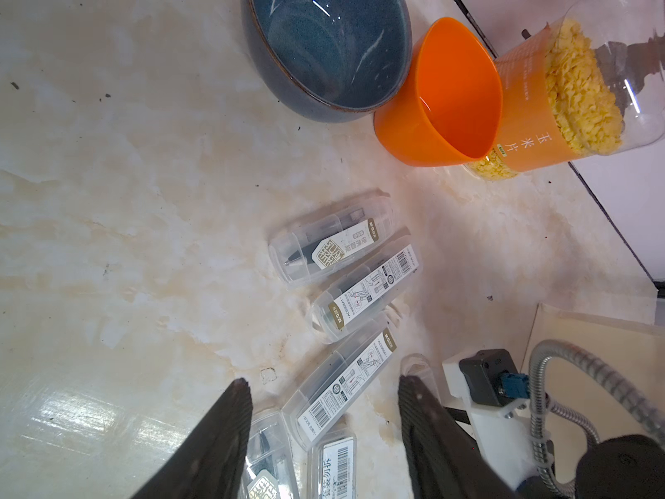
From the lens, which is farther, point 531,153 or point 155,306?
point 531,153

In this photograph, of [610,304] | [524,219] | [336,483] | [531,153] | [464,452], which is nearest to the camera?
[464,452]

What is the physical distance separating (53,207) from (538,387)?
0.334m

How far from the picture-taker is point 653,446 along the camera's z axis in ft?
0.503

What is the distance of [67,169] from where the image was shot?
0.174 metres

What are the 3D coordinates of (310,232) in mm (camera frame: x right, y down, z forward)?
(-20, -15, 243)

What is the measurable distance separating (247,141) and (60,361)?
191 millimetres

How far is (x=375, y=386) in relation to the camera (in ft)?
0.949

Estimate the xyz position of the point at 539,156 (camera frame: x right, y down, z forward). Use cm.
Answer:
(21.8, -9.2, 30.0)

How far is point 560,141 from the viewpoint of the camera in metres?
0.274

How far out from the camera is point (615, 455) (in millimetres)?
155

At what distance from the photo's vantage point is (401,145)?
275mm

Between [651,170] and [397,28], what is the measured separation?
1.903 feet

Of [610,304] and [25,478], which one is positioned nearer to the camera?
[25,478]

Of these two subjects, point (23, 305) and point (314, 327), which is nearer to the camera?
point (23, 305)

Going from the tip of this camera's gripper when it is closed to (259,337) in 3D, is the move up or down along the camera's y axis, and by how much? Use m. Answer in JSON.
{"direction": "down", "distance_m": 0.021}

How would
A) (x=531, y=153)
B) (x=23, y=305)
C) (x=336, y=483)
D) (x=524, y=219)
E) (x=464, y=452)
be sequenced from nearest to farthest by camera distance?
(x=464, y=452) → (x=23, y=305) → (x=336, y=483) → (x=531, y=153) → (x=524, y=219)

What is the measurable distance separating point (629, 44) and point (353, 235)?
259 mm

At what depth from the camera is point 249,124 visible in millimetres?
231

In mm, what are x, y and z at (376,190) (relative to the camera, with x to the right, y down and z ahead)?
(46, -59, 295)

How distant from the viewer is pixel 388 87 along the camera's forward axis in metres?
0.225

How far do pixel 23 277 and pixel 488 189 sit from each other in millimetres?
468

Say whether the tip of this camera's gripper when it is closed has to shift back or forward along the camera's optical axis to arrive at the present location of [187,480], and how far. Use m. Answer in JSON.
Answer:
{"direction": "back", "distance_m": 0.038}

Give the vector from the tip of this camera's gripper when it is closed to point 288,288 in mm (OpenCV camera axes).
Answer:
(-35, -16, 144)

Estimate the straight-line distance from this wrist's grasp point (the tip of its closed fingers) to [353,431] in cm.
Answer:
21.4

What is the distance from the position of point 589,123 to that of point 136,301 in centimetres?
39.4

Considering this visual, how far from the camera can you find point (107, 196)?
184mm
